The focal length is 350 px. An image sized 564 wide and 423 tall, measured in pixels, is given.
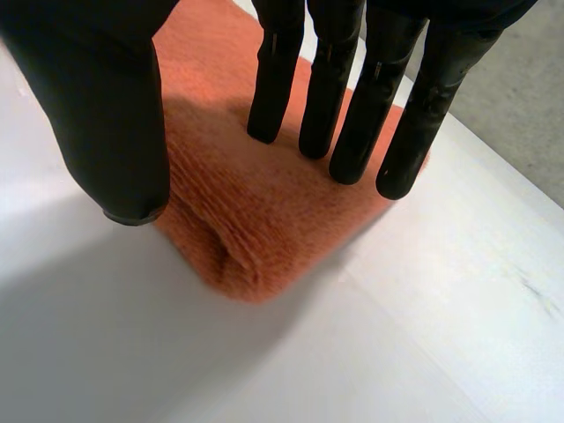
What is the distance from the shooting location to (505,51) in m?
0.537

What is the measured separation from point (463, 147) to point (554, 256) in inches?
7.20

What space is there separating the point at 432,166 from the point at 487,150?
11.32 inches

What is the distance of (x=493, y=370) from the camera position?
0.182 metres

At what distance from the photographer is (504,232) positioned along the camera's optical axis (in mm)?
319

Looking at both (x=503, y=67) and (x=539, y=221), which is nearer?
(x=539, y=221)

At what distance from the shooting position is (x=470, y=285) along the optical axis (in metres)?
0.222

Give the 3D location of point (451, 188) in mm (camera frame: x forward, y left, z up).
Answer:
(326, -163, 19)

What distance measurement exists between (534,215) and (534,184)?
18.8 centimetres

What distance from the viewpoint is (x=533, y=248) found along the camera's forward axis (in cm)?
33.5

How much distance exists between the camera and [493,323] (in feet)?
0.683

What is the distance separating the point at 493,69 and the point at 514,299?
1.514 ft

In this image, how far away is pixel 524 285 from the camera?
26.1 cm

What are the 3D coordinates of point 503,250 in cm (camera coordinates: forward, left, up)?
(28.7, -18.7, -3.5)

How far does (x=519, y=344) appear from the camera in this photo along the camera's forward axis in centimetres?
20.8

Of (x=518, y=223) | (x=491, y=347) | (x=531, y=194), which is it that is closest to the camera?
(x=491, y=347)

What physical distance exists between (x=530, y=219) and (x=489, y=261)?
19.2cm

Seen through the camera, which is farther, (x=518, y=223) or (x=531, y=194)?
(x=531, y=194)

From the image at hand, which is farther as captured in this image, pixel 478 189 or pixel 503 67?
pixel 503 67

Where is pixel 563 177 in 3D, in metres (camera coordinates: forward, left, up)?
(0.545, -0.451, 0.049)

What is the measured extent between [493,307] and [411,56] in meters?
0.524

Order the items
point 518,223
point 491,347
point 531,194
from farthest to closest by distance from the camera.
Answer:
point 531,194 > point 518,223 > point 491,347

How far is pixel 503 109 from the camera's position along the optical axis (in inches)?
22.10
